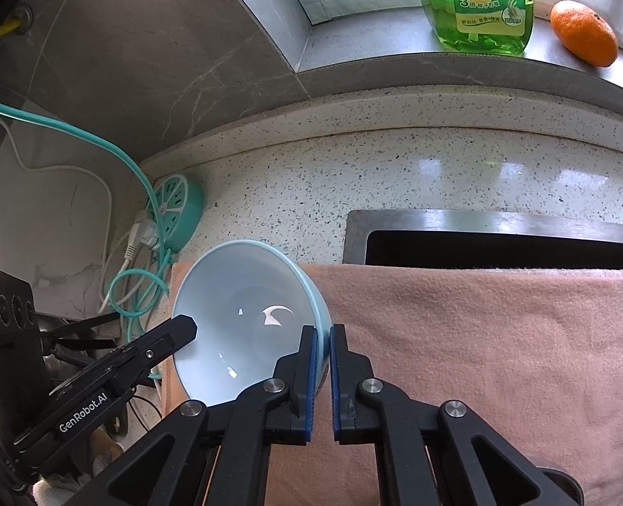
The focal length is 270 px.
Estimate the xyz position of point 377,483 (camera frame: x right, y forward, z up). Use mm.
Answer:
(46, 136, -167)

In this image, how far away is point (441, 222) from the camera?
204 millimetres

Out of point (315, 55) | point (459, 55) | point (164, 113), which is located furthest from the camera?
point (164, 113)

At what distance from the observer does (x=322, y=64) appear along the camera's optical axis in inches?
7.98

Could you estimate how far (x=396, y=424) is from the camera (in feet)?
0.196

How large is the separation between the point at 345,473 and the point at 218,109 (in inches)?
14.92

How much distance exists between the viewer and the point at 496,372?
0.428 ft

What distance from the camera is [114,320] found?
1.168ft

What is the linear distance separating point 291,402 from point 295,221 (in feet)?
0.691

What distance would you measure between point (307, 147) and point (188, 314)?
0.219m

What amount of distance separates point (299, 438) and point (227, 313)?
0.119 meters

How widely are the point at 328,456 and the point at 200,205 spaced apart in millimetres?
322

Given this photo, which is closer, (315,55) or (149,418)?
(315,55)

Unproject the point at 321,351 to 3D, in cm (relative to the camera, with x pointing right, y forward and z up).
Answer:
(0.4, 11.4, -4.4)

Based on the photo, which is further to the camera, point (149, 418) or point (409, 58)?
point (149, 418)

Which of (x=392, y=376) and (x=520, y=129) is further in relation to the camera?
(x=520, y=129)

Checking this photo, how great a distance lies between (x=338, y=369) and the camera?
3.48 inches

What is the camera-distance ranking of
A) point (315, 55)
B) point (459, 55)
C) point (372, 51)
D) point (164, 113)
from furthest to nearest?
point (164, 113) > point (315, 55) > point (372, 51) > point (459, 55)

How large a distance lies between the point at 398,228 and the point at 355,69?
0.496 feet

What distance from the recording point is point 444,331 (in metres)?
0.155

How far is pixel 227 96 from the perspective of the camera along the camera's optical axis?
9.81 inches

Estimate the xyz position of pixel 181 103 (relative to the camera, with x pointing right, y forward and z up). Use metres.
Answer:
(-0.157, 0.258, 0.180)

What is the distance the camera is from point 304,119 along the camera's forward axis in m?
0.260
